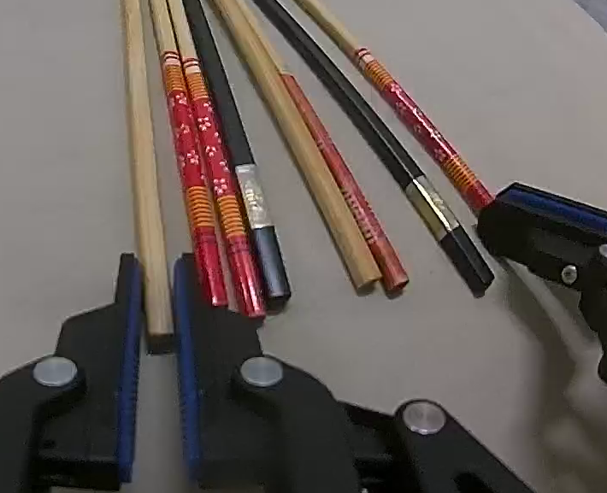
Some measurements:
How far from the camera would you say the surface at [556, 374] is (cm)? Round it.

I'd say 15 centimeters.

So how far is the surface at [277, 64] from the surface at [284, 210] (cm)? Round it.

Around 6 centimeters.

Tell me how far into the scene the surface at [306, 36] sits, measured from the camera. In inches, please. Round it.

Close to 7 inches.

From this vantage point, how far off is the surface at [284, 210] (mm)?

The surface at [284, 210] sits about 147 millimeters away.

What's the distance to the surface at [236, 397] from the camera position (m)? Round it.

Maybe 0.08 meters.

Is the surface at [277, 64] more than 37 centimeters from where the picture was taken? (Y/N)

N

